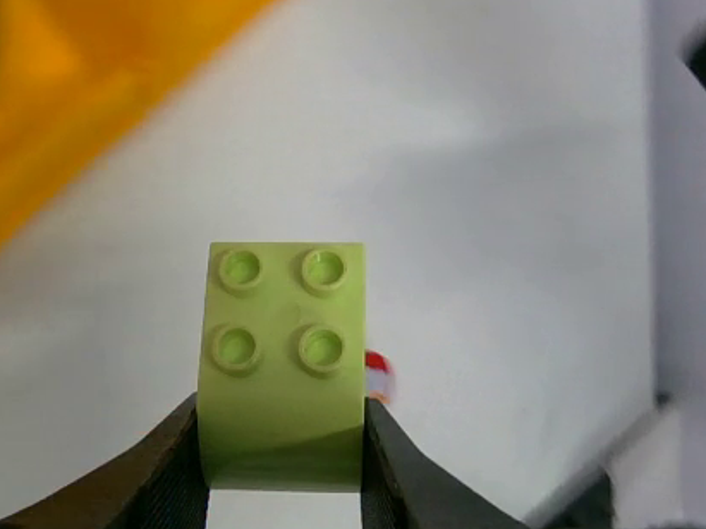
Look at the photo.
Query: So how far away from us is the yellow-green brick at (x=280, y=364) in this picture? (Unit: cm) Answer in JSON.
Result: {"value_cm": 12.4}
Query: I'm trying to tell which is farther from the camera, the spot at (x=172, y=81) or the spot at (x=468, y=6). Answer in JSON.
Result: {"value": "spot at (x=468, y=6)"}
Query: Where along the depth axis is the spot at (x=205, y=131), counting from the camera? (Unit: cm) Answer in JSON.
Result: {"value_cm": 32.2}
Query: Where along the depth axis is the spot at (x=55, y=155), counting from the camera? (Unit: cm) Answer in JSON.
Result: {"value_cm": 22.8}
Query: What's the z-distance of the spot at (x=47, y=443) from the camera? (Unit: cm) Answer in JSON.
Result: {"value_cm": 26.6}
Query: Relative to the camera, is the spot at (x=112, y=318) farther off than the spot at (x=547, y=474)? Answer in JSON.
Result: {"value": false}
